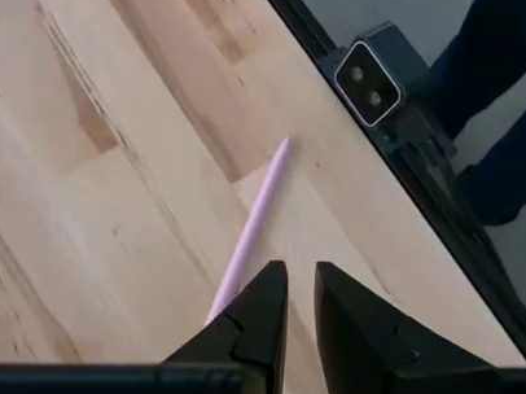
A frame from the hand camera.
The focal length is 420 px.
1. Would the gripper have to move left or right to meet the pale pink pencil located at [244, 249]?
left
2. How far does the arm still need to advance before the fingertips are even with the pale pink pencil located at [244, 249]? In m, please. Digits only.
0.131
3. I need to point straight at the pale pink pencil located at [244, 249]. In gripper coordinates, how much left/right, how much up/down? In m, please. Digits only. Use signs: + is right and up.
[-0.025, -0.052]
